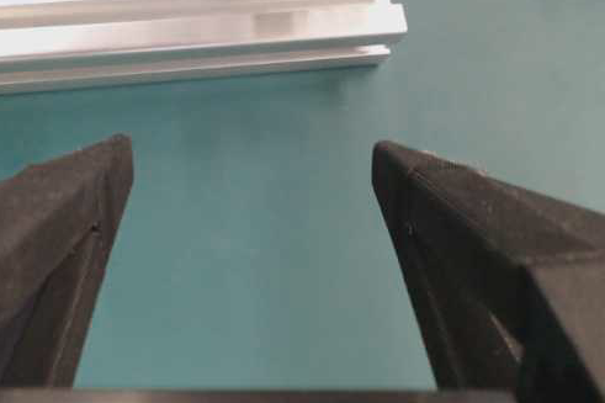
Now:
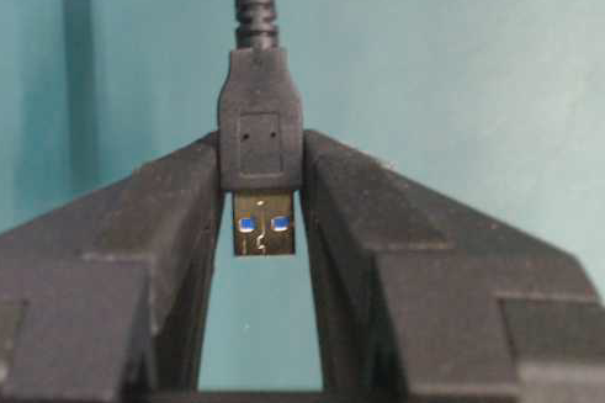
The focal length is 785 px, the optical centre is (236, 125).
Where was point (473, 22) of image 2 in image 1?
hidden
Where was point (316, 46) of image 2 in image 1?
hidden
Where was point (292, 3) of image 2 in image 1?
hidden
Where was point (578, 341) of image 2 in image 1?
on the gripper
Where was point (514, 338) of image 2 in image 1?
on the gripper
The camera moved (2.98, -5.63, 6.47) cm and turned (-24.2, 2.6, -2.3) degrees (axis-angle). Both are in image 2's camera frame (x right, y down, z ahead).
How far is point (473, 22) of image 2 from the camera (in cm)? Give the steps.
Match in image 1: hidden, so can't triangulate
Depth ≈ 21.7 cm
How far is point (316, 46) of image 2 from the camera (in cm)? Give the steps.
Match in image 1: hidden, so can't triangulate
Depth ≈ 20.9 cm
